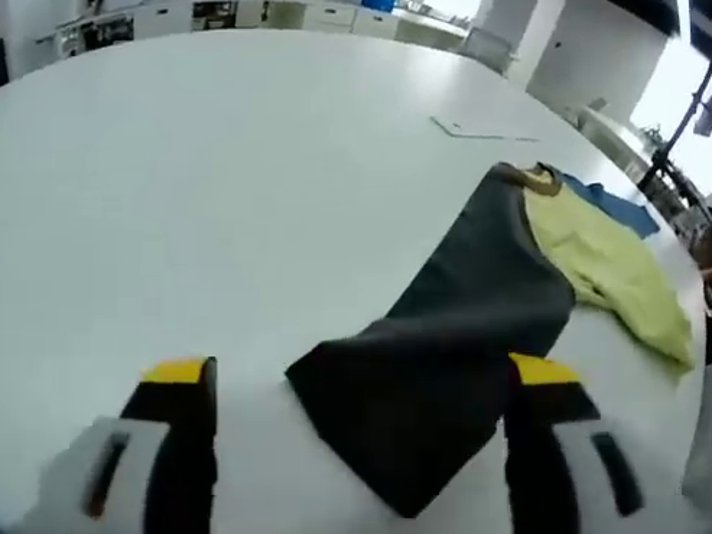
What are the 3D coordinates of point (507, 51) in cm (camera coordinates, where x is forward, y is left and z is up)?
(203.3, -143.0, 195.8)

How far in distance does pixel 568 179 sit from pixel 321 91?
16.45 inches

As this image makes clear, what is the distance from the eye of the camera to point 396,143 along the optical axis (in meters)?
0.324

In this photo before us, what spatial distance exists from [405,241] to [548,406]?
0.576 feet

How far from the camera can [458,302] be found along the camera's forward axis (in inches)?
7.65

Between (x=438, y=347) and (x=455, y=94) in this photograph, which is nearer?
(x=438, y=347)

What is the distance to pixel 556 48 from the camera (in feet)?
10.153

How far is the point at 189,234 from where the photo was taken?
196 millimetres

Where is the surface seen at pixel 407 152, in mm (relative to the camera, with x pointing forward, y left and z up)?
(318, -58, 127)

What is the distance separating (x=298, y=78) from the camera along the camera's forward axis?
15.57 inches

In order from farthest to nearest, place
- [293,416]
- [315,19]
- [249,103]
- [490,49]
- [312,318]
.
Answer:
1. [490,49]
2. [315,19]
3. [249,103]
4. [312,318]
5. [293,416]

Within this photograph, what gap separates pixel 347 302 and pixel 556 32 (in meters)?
5.602

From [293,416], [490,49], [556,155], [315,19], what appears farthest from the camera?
[490,49]

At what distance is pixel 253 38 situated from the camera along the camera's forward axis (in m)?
0.521

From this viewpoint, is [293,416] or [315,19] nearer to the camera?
[293,416]

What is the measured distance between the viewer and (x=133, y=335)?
148 mm

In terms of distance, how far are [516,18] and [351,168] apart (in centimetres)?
449.8

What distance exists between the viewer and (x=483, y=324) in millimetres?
171

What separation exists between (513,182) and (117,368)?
1.348ft

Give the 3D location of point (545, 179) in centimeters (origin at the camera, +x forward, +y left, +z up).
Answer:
(35.7, -26.9, 11.6)

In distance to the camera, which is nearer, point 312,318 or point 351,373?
point 351,373

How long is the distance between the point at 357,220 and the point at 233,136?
0.534ft

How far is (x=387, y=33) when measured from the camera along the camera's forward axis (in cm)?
187.3
